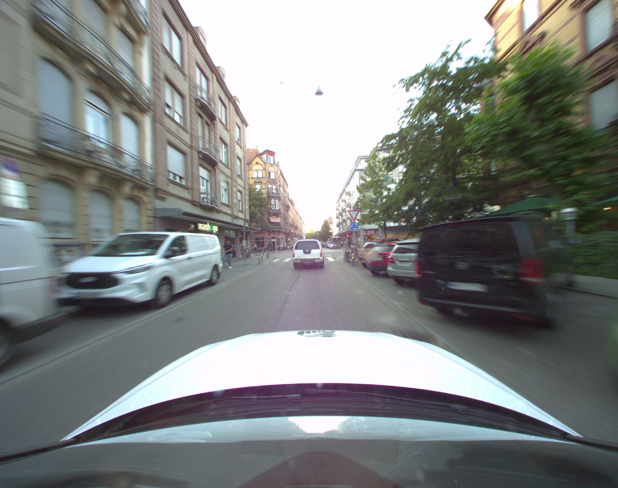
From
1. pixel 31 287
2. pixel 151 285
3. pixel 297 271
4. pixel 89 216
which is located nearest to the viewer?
pixel 31 287

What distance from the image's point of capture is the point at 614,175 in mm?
9509

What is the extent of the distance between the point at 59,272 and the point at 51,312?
574 millimetres

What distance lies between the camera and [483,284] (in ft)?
12.1

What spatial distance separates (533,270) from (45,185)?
471 inches

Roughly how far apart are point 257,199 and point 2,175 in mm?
39351

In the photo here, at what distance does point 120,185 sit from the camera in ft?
30.0

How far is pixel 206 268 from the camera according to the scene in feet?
26.5

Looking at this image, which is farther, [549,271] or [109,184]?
[109,184]

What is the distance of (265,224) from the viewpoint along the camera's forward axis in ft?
144

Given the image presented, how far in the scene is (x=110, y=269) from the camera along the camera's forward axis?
193 inches

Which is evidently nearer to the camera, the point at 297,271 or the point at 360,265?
the point at 297,271

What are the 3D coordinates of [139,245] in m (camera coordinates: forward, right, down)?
(7.16, -5.38, 0.09)

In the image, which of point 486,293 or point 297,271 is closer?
point 486,293

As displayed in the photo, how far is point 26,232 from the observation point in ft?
10.3

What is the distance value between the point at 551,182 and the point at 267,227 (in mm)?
40534

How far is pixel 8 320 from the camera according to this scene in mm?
2903

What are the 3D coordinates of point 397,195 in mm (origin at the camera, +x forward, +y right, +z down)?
(15214, 5515, -3089)

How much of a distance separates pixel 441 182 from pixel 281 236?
136ft

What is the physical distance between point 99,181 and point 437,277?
11236 millimetres

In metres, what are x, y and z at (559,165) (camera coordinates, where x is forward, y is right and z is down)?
(8.06, 8.58, -2.65)

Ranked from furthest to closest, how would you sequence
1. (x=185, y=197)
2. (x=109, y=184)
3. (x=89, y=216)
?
(x=185, y=197) → (x=109, y=184) → (x=89, y=216)

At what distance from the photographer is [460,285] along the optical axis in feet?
13.0
